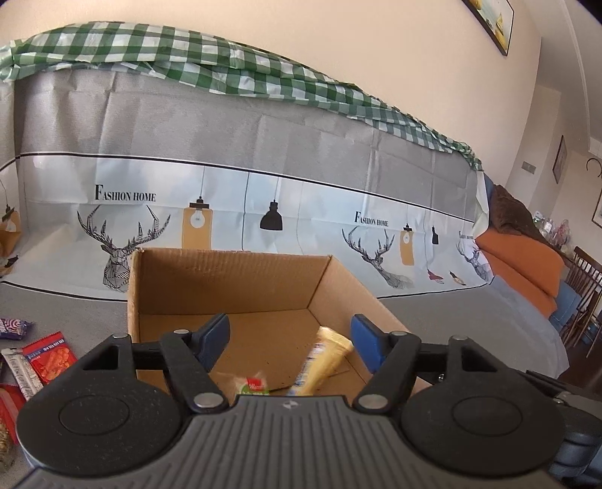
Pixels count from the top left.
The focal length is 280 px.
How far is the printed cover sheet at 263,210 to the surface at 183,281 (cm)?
approximately 31.4cm
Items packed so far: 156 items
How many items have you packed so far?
I have packed 156 items so far.
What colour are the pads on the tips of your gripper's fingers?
Blue
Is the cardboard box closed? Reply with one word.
No
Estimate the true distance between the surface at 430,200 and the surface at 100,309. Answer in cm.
approximately 96.3cm
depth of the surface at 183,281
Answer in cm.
approximately 32.7cm
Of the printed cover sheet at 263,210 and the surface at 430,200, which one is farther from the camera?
the surface at 430,200
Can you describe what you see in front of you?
An open cardboard box with a few packaged items inside sits just beyond my gripper, and more colourful packets lie to the left. Behind it is a grey surface covered by a sheet printed with deer heads and hanging lamps, with a checked cloth along the top. Further back on the right there is orange seating and a wooden chair.
